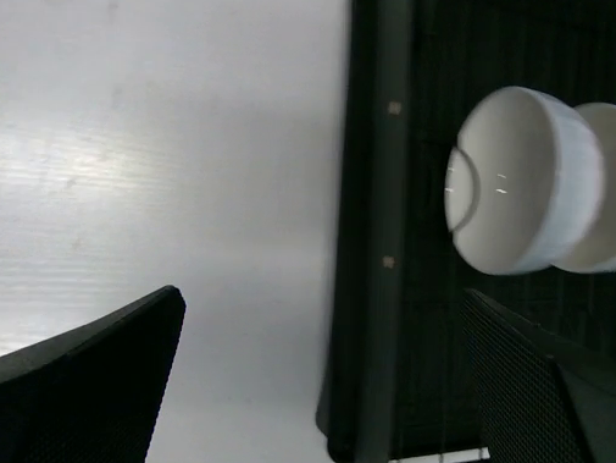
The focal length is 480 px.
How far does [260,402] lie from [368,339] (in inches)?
4.37

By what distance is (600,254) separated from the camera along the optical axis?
302 millimetres

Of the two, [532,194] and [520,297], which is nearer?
[532,194]

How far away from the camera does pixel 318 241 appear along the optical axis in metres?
0.376

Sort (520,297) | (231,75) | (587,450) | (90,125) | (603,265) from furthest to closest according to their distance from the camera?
(520,297) > (231,75) > (90,125) > (603,265) > (587,450)

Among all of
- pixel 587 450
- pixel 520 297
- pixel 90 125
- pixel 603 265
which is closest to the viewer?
pixel 587 450

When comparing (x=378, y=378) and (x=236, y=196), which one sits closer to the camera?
(x=378, y=378)

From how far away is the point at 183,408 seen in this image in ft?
1.136

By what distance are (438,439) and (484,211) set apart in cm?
18.7

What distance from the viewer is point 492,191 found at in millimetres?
333

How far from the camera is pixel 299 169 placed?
370mm

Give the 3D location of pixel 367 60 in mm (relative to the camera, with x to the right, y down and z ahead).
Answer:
(42, -118, 331)

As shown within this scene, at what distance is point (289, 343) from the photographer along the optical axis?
36.9 centimetres

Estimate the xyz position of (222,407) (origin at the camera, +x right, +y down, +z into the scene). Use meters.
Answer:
(-0.063, 0.130, 0.355)

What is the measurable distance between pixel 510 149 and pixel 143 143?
0.814 ft

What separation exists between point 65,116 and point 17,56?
1.74 inches

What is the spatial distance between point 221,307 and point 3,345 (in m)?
0.138

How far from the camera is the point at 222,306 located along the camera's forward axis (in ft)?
1.162

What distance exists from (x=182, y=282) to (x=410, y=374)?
18.7cm

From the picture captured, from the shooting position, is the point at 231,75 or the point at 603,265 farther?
the point at 231,75

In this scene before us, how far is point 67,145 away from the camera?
1.059 feet

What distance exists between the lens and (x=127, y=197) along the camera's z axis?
0.334 meters

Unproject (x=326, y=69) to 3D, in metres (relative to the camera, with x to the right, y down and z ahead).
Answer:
(0.015, -0.127, 0.376)
